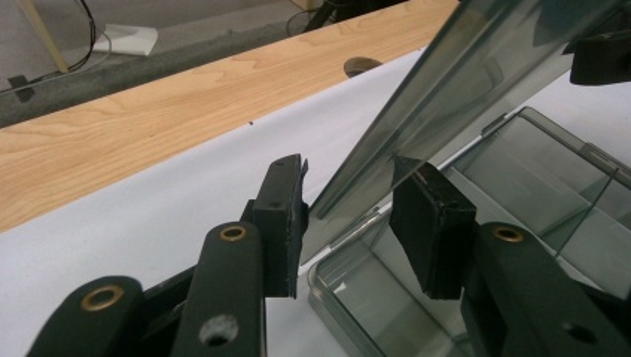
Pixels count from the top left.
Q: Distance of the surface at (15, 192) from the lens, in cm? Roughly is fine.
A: About 20 cm.
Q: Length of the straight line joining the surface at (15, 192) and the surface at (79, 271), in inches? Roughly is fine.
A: About 3 in.
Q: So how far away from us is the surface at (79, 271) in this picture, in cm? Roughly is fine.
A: About 16 cm.
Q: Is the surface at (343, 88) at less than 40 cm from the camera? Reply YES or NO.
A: YES.
